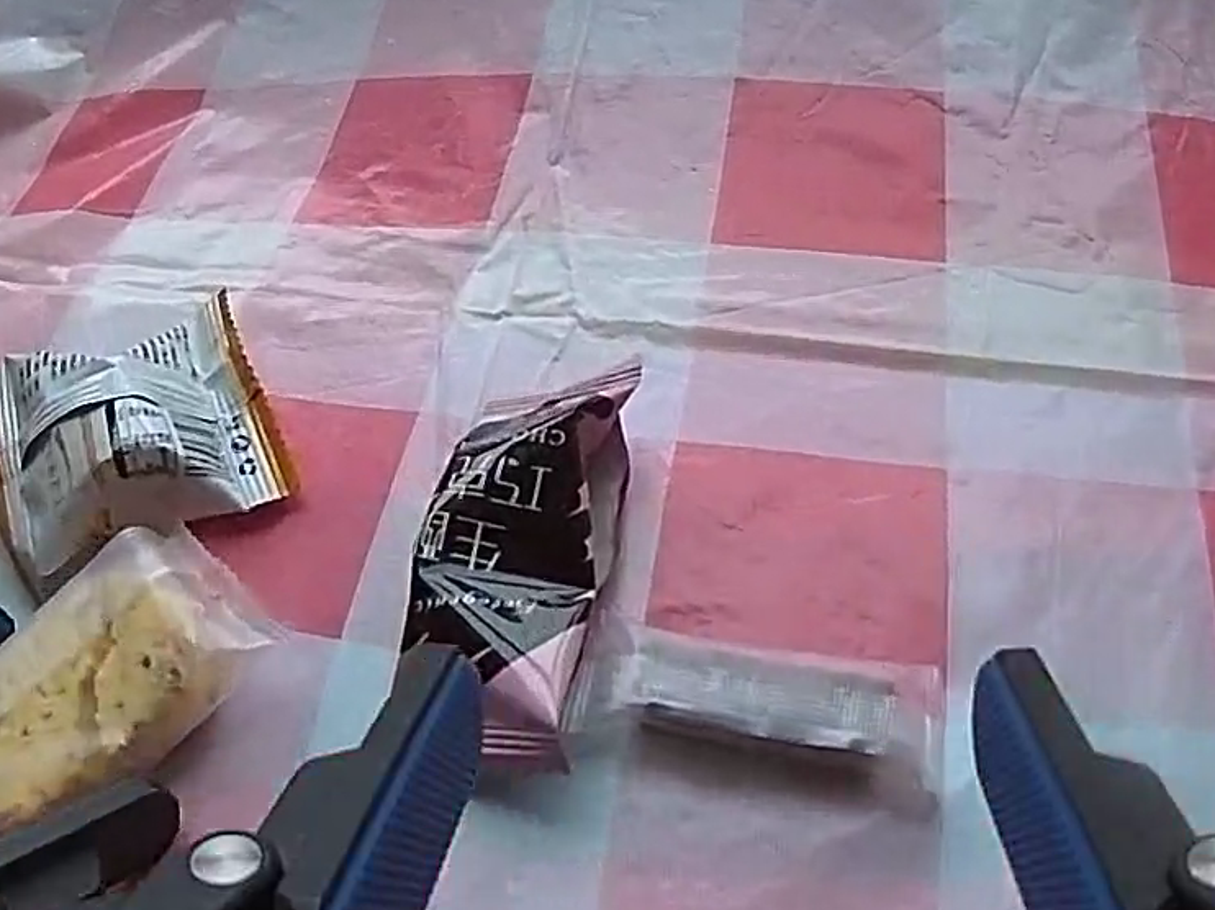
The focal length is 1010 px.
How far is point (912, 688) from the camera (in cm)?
17.5
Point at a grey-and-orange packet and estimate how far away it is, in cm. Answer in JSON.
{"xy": [125, 436], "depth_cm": 17.8}
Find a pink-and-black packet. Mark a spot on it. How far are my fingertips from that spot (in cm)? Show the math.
Where the fingertips would meet: pixel (735, 685), depth ≈ 12.9 cm
Pink-and-black packet: pixel (536, 550), depth ≈ 17.4 cm
Ahead = object depth − fingertip depth = 17.4 − 12.9 = 4.5 cm
Right of the fingertips ≈ -3.5 cm
Down from the fingertips ≈ -1.1 cm
Straight-line distance = √(ahead² + right² + down²) = √(4.5² + (-3.5)² + (-1.1)²) = 5.8 cm
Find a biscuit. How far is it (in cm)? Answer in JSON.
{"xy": [85, 698], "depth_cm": 15.0}
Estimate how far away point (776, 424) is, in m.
0.210
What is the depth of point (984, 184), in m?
0.244
